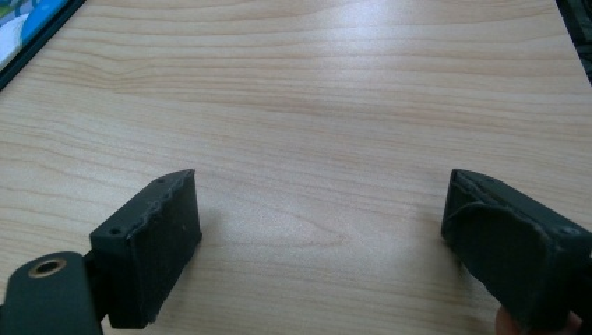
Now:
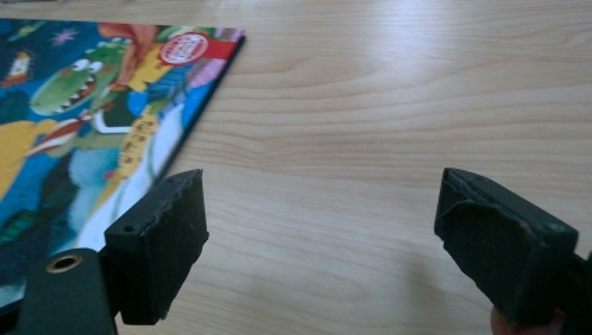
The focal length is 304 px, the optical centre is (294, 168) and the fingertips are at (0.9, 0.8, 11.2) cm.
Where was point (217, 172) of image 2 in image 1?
[62, 92]
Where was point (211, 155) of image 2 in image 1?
[59, 74]
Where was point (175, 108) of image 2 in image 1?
[17, 17]
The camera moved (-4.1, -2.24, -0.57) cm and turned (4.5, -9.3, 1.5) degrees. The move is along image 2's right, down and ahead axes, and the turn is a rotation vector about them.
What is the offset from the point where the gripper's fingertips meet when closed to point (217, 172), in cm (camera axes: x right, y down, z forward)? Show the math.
In image 1: (62, 92)
Lens distortion: small
Without the rotation = (62, 92) rotated by (-4.5, 9.3, -1.5) degrees = (133, 128)
Shift in x = 133 - 217 = -84 px
Pixels from centre = 133 - 294 = -161 px
Depth = (focal length × move right - pixels from centre × move ahead) / shift = (304 × (-4.1) - (-161) × (-0.57)) / (-84) = (-1246.4 - 91.77) / (-84) = -1338.17 / (-84) = 15.9 cm
Right of the camera = (x - centre x) × depth / focal length = (217 - 294) × 15.9 / 304 = -4.0 cm
Down from the camera = (y - centre y) × depth / focal length = (172 - 168) × 15.9 / 304 = 0.2 cm
Offset = (right, down, depth) - fingertips = (-4.0, 0.2, 15.9) - (0.9, 0.8, 11.2) = (-4.9, -0.6, 4.7) cm
Between the fingers? no
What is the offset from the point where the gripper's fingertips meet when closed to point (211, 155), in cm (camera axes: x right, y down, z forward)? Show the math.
In image 1: (59, 74)
Lens distortion: small
Without the rotation = (59, 74) rotated by (-4.5, 9.3, -1.5) degrees = (131, 112)
Shift in x = 131 - 211 = -80 px
Pixels from centre = 131 - 294 = -163 px
Depth = (focal length × move right - pixels from centre × move ahead) / shift = (304 × (-4.1) - (-163) × (-0.57)) / (-80) = (-1246.4 - 92.91) / (-80) = -1339.31 / (-80) = 16.7 cm
Right of the camera = (x - centre x) × depth / focal length = (211 - 294) × 16.7 / 304 = -4.6 cm
Down from the camera = (y - centre y) × depth / focal length = (155 - 168) × 16.7 / 304 = -0.7 cm
Offset = (right, down, depth) - fingertips = (-4.6, -0.7, 16.7) - (0.9, 0.8, 11.2) = (-5.5, -1.5, 5.5) cm
Between the fingers? no
